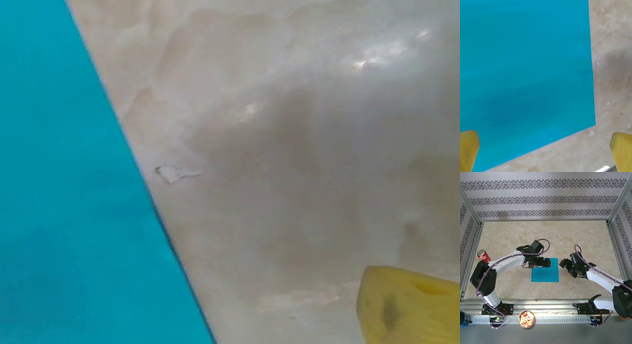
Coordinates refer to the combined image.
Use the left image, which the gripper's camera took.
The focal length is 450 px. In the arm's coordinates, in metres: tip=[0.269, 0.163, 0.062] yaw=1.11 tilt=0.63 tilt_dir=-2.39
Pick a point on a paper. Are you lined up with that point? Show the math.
Paper: pixel (35, 218)
Spot straight below the gripper: (270, 200)
Offset right in the image ≈ -0.109 m
Offset up in the image ≈ -0.034 m
Image right, in the arm's axes = (cos(yaw), sin(yaw)) = (cos(1.11), sin(1.11)) = (0.445, 0.896)
Image up, in the arm's axes = (-sin(yaw), cos(yaw)) = (-0.896, 0.445)
Move = offset right · image right + offset up · image up = -0.109 · (0.445, 0.896) + (-0.034) · (-0.896, 0.445) = (-0.018, -0.113) m
Target = tip + move = (0.269, 0.163) + (-0.018, -0.113) = (0.251, 0.050) m
Distance to move = √((-0.018)² + (-0.113)²) = 0.114 m
Lined up (within 0.02 m)? 0.114 ≥ 0.02, so no
